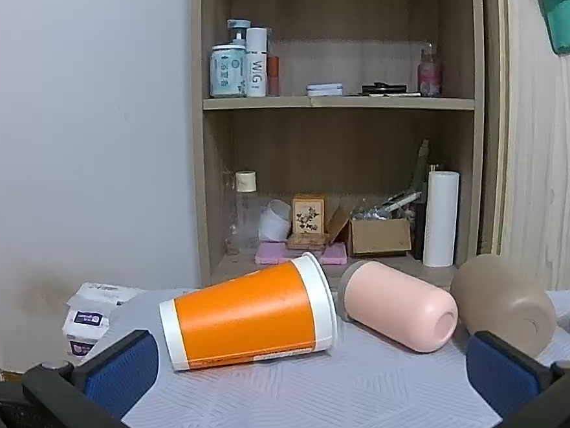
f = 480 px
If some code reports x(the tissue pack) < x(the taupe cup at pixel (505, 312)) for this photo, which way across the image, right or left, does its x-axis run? Right.
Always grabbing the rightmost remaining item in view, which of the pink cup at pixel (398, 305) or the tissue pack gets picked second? The tissue pack.
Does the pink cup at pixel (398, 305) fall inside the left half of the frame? No.
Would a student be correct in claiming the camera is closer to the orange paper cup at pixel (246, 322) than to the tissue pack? Yes.
